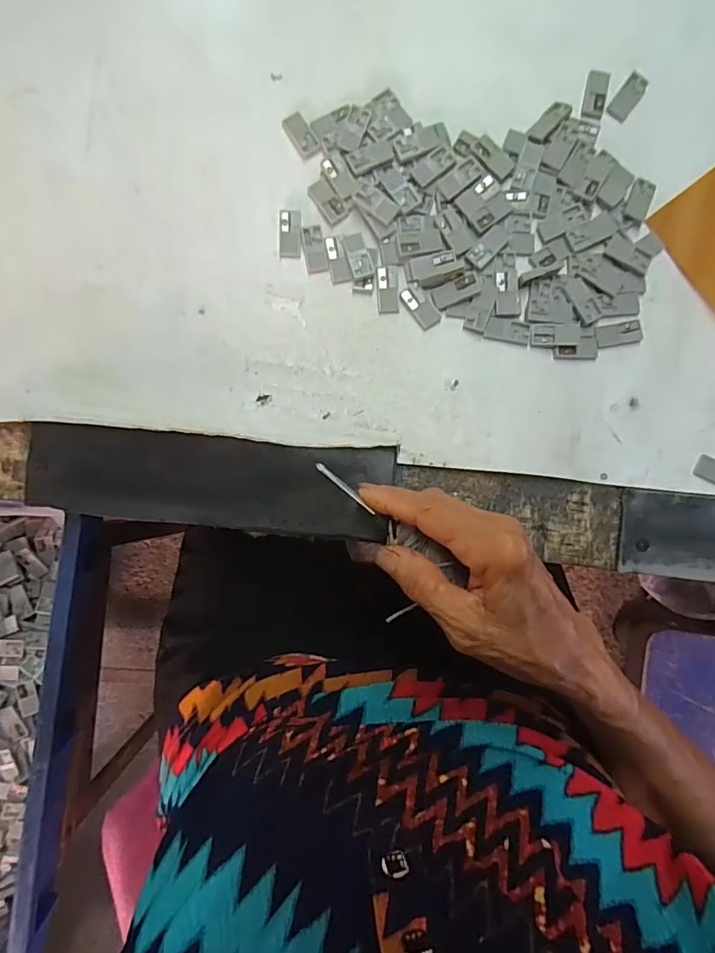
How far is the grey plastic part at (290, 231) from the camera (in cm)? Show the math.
Edge pixels: (290, 210), (290, 259)
Actual size parallel to the image plane ≈ 3.0 cm
Apparent size = 259 - 210 = 49 px
Focal length ≈ 500 px
Depth = focal length · actual size / apparent size = 500 · 3.0 / 49 = 30.6 cm
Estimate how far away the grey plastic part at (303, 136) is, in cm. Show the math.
Edge pixels: (289, 115), (314, 156)
Actual size parallel to the image plane ≈ 3.0 cm
Apparent size = √((314 - 289)² + (156 - 115)²) = 48 px
Depth = focal length · actual size / apparent size = 500 · 3.0 / 48 = 31.2 cm
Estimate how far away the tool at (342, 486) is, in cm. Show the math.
Edge pixels: (316, 464), (375, 514)
Actual size parallel to the image plane ≈ 4.1 cm
Apparent size = √((375 - 316)² + (514 - 464)²) = 77 px
Depth = focal length · actual size / apparent size = 500 · 4.1 / 77 = 26.6 cm
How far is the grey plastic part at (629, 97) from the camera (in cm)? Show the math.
Edge pixels: (643, 76), (611, 118)
Actual size parallel to the image plane ≈ 3.3 cm
Apparent size = √((643 - 611)² + (118 - 76)²) = 53 px
Depth = focal length · actual size / apparent size = 500 · 3.3 / 53 = 31.1 cm
